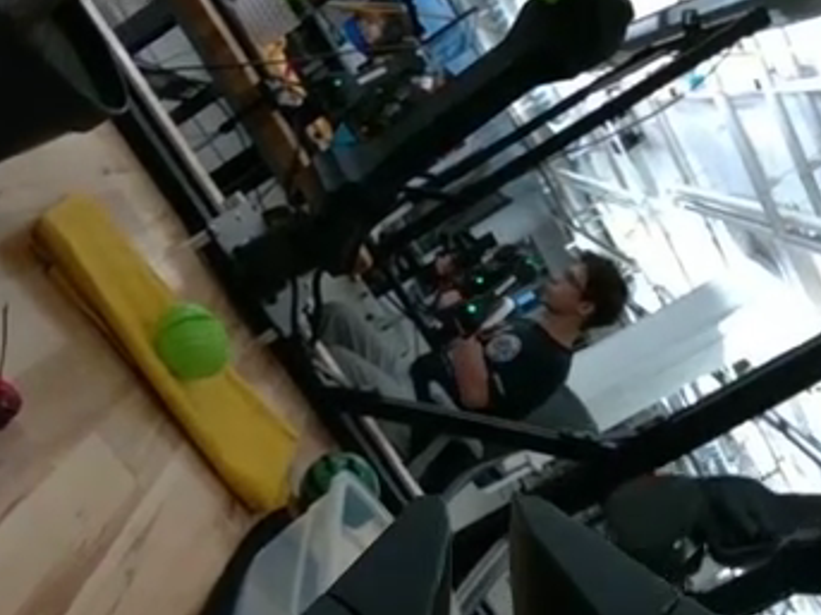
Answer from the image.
- Panning which way, left or right, would bring the green ball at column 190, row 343 through the centre of the view before it exits?
= left
- Which side should I shove the green ball from, left or right, so it slides out of the frame across the closer side edge?
= right
